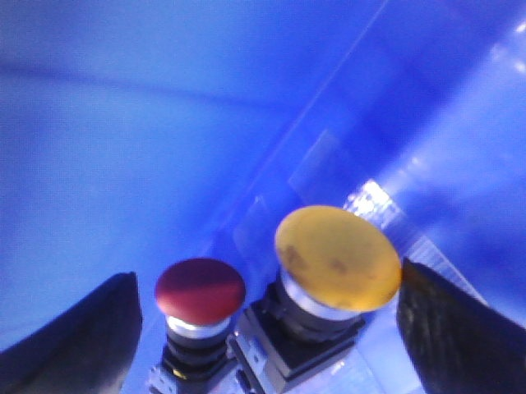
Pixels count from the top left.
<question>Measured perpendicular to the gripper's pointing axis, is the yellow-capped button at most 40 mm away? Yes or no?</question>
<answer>yes</answer>
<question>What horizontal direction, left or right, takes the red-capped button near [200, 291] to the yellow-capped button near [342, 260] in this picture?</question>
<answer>right</answer>
